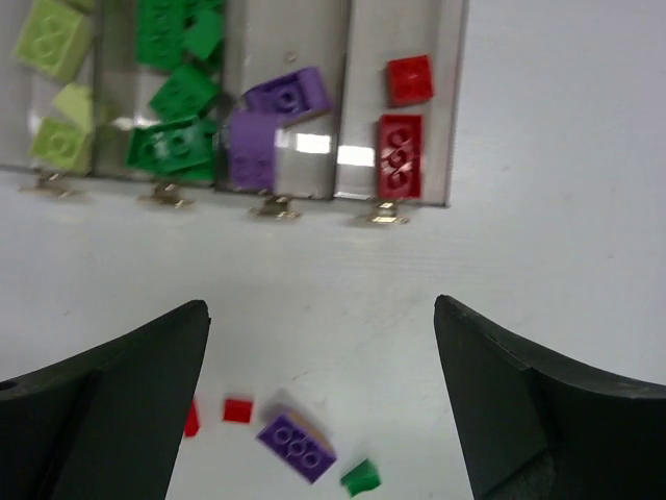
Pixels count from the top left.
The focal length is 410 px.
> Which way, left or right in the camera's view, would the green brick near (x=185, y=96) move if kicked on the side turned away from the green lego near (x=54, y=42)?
left
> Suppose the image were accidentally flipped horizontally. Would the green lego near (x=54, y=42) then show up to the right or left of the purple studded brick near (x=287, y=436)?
right
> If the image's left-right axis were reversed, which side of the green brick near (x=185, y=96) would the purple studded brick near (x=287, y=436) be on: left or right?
left
